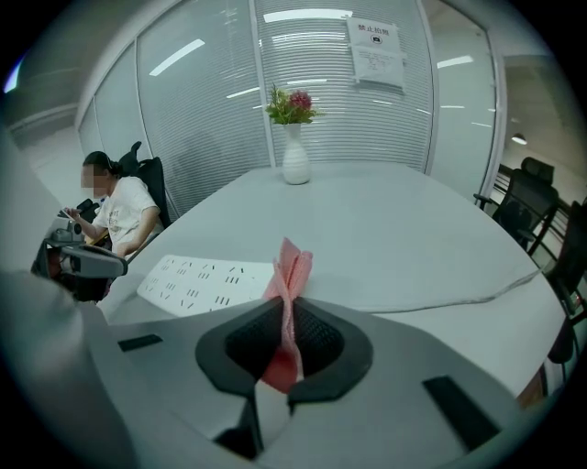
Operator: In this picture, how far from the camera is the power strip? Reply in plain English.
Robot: Maybe 15.1 cm.
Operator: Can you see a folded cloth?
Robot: Yes.
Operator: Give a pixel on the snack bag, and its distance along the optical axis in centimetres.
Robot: The camera can't see the snack bag from here.
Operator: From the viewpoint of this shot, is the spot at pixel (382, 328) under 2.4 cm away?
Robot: No.
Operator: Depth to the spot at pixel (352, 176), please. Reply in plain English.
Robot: Somewhere near 50.9 cm.
